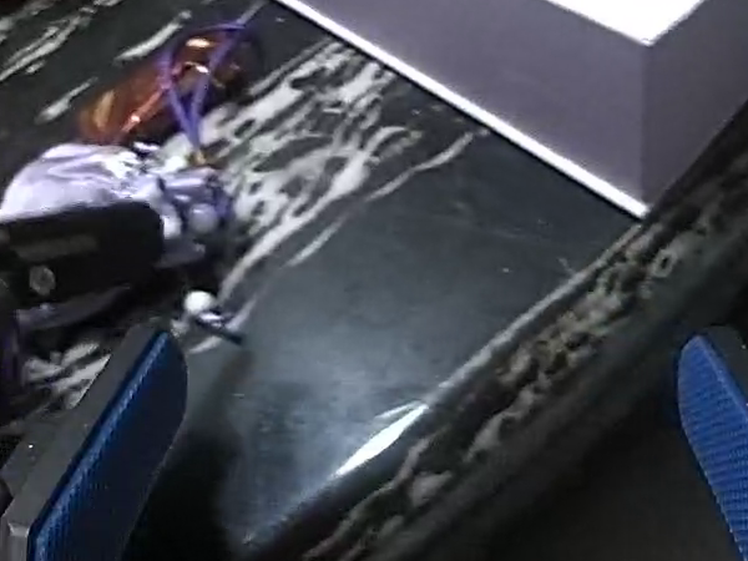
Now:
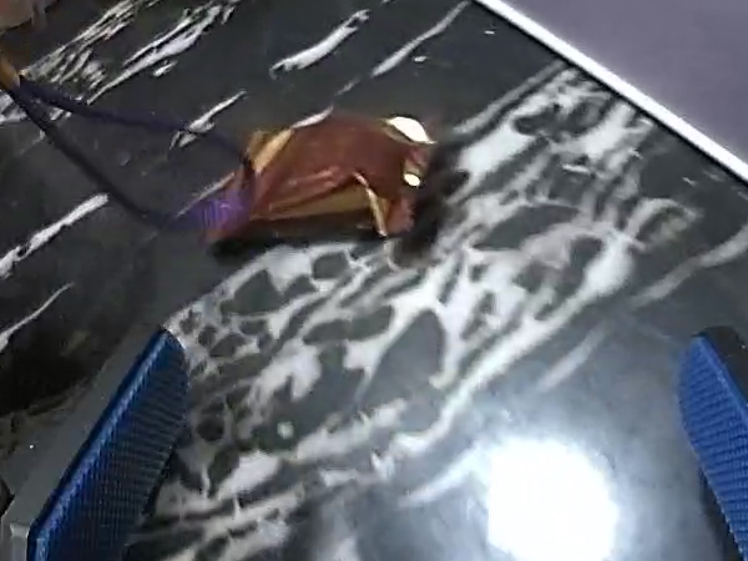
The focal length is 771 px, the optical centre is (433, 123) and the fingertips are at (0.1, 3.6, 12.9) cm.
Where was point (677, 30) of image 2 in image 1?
[421, 9]
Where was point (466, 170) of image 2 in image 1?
[252, 118]
